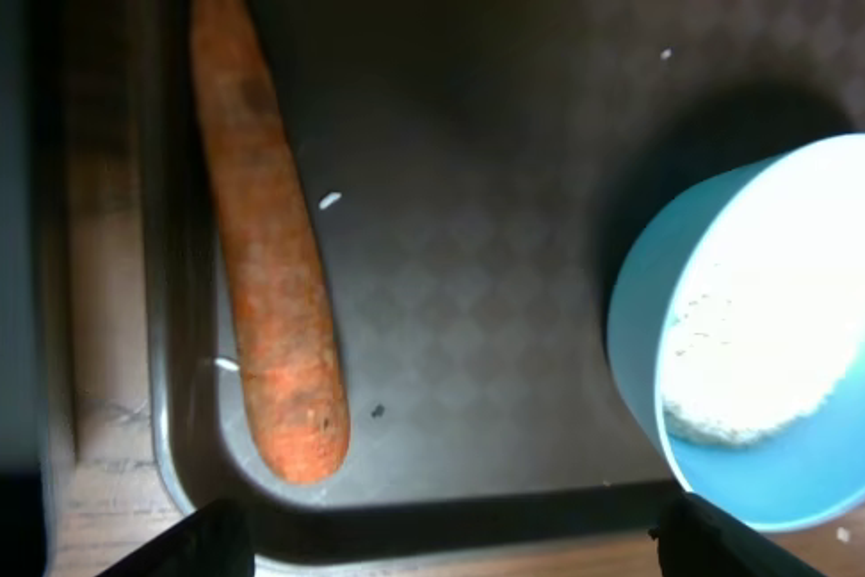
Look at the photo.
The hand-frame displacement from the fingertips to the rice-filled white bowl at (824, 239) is 127 mm to the right, 12 mm up and 117 mm forward.
